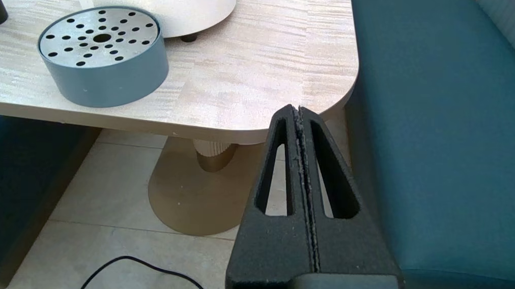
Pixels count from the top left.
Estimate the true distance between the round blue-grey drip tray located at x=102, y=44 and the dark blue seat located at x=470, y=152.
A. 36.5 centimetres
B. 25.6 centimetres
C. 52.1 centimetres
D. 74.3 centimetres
D
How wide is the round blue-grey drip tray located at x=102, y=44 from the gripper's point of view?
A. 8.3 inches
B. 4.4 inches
B
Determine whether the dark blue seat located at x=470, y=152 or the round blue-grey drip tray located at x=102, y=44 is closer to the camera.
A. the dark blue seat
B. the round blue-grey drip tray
B
